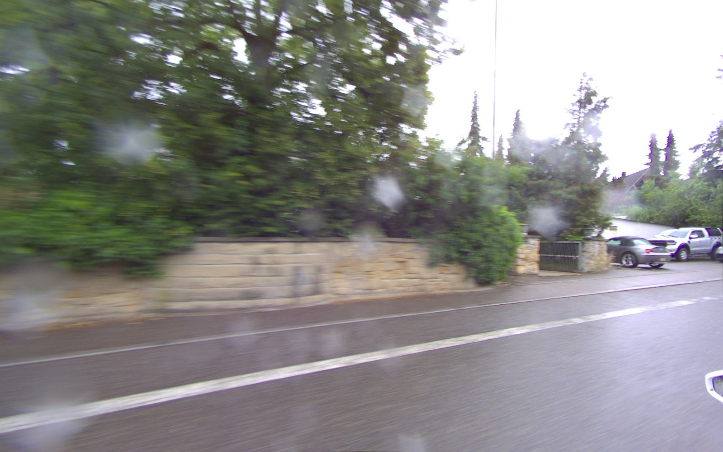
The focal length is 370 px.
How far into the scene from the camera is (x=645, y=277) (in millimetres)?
11191

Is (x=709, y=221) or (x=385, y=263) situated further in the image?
(x=709, y=221)

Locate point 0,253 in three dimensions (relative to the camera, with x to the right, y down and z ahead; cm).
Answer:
(-458, 30, 467)

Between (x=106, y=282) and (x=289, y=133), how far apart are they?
3.60m

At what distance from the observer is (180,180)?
231 inches

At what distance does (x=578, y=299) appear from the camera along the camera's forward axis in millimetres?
8017

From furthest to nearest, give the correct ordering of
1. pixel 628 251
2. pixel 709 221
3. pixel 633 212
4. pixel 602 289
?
pixel 633 212, pixel 709 221, pixel 628 251, pixel 602 289

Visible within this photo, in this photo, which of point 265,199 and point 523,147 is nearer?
point 265,199

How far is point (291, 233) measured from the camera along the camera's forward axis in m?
6.62

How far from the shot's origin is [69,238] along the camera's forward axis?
4887mm

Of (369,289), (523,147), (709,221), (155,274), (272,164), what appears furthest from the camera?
(709,221)

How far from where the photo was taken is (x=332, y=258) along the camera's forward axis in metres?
7.18

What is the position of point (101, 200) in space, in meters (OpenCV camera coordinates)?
(-3.81, -0.39, 5.36)

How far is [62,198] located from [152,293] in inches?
68.2

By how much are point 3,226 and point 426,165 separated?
6.52m

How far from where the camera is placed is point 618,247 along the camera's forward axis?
52.0ft

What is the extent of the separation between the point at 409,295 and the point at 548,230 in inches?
438

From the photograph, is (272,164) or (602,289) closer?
(272,164)

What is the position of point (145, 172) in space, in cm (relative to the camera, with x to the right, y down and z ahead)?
(-308, -77, 523)

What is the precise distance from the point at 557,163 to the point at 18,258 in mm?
18436

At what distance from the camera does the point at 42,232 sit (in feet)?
15.7

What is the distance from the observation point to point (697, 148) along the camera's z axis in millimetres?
25565

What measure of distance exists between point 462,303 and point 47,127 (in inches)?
322
